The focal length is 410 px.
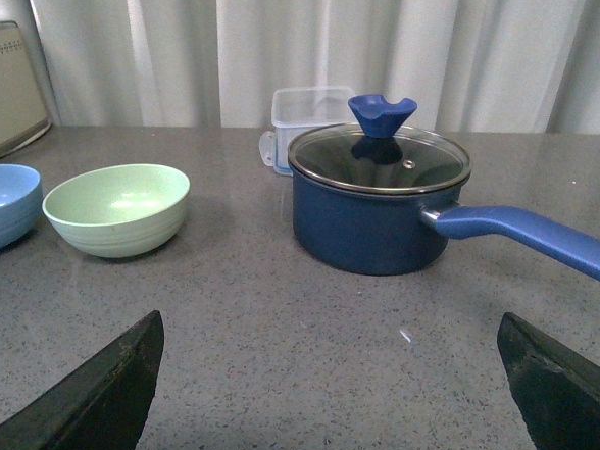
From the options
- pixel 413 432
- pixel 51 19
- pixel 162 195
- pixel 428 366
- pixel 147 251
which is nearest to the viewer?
pixel 413 432

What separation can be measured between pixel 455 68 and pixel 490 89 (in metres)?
0.070

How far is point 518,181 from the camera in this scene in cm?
55.7

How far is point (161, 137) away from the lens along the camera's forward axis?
690mm

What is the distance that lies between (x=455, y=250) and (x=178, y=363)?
10.77 inches

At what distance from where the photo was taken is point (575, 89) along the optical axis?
2.387 feet

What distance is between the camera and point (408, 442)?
22.8 centimetres

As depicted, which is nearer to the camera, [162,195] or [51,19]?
[162,195]

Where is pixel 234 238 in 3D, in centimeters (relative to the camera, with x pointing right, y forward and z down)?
(-6.7, 41.4, 1.4)

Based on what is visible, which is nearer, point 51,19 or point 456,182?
point 456,182

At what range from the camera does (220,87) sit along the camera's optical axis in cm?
70.7

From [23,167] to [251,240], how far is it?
260 millimetres

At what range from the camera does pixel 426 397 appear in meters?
0.254

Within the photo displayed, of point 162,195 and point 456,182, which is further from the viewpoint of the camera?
point 162,195

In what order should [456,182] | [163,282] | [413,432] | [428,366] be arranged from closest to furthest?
[413,432]
[428,366]
[456,182]
[163,282]

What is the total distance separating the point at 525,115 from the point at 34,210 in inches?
29.79

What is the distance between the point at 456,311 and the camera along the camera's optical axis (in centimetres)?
32.3

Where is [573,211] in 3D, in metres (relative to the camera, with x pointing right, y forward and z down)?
(0.321, 0.481, -0.015)

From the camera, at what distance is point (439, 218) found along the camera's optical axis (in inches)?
12.25

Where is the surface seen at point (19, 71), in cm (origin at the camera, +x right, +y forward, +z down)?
(-45.5, 64.6, -24.8)

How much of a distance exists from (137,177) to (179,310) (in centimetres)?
18.6

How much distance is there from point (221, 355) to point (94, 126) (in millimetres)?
637

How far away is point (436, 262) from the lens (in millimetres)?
380
